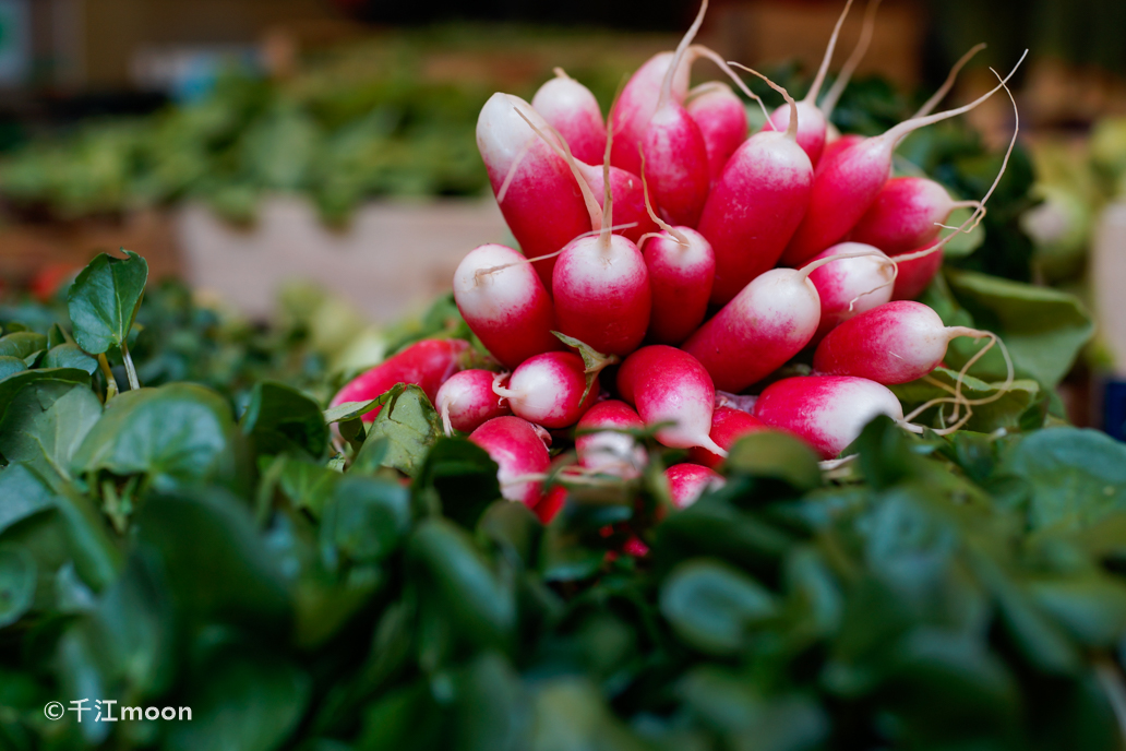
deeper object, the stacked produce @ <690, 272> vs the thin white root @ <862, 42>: thin white root
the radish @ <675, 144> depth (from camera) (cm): 31
